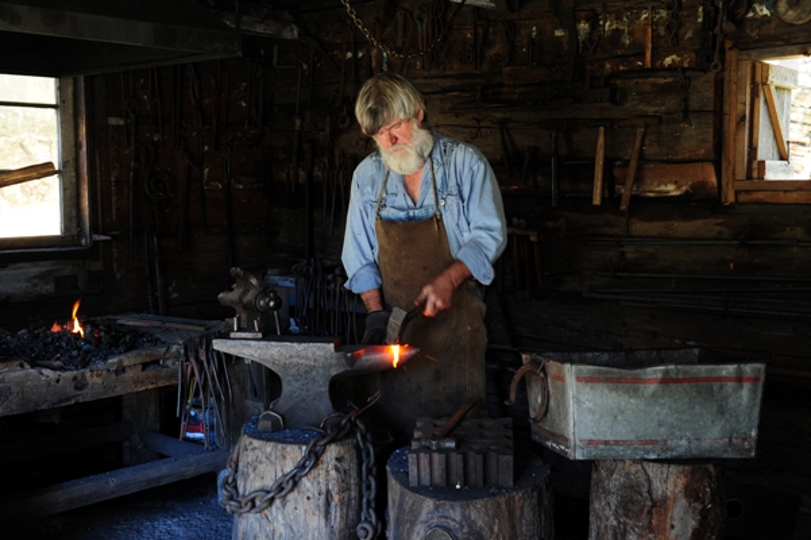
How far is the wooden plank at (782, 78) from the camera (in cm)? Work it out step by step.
Edges: (768, 73), (798, 80)
Physical size ≈ 15.9 cm
Size in the image = √((798 - 768)² + (80 - 73)²) = 31 px
Focal length ≈ 900 px
Distance from the camera = focal length × physical size / size in the image = 900 × 15.9 / 31 = 461.6 cm
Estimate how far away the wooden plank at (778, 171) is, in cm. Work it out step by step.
Edges: (758, 170), (793, 170)
Physical size ≈ 18.2 cm
Size in the image = 793 - 758 = 35 px
Distance from the camera = focal length × physical size / size in the image = 900 × 18.2 / 35 = 468.0 cm
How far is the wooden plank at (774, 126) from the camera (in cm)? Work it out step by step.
Edges: (766, 83), (784, 160)
Physical size ≈ 40.8 cm
Size in the image = √((784 - 766)² + (160 - 83)²) = 79 px
Distance from the camera = focal length × physical size / size in the image = 900 × 40.8 / 79 = 464.8 cm
